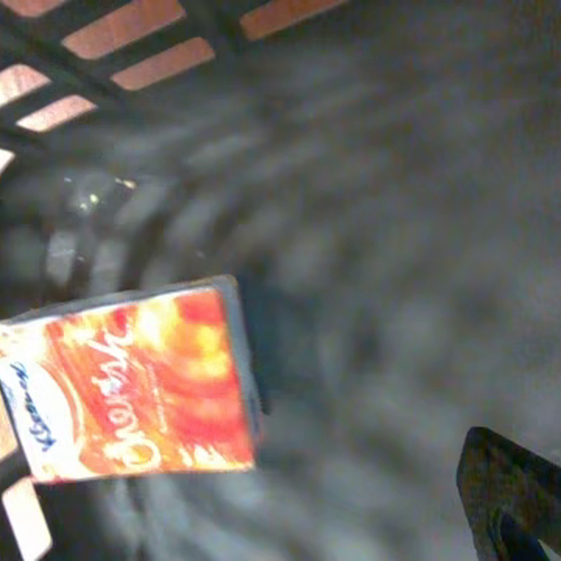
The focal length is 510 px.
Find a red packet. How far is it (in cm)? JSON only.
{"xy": [125, 365], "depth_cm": 14.0}
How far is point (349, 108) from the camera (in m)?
0.144
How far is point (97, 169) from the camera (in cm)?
16.4
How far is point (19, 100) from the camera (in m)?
0.127
